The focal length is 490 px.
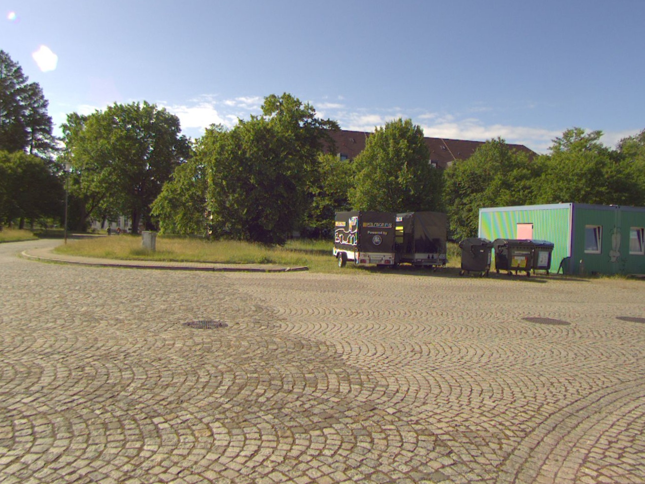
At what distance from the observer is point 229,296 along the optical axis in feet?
33.7

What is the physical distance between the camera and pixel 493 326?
8735 millimetres

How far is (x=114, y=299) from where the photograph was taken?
30.6ft

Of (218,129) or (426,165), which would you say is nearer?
(218,129)

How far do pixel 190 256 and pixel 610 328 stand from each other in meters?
15.6

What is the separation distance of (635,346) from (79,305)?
899cm

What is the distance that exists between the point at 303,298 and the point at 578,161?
43529mm

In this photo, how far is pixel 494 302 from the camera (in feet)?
38.0

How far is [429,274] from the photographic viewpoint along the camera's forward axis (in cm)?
1776

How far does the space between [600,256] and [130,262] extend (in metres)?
20.2

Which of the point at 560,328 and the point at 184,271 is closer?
the point at 560,328

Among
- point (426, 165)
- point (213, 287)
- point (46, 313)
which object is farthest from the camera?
point (426, 165)

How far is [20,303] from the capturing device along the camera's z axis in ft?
27.2

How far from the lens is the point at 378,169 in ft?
152

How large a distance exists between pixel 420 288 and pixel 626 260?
47.2ft

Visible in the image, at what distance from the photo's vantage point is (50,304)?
8457 millimetres

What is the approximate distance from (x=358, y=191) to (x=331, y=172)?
52.9 feet

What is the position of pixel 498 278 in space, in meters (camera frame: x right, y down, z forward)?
(6.10, 1.21, 17.79)

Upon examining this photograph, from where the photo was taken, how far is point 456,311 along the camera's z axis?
10048 millimetres

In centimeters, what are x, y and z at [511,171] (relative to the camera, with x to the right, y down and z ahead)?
(2425, -883, 6557)

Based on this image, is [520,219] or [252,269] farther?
[520,219]

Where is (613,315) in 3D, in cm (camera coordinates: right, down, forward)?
(577, 141, 1040)

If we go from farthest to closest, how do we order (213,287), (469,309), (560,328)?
1. (213,287)
2. (469,309)
3. (560,328)
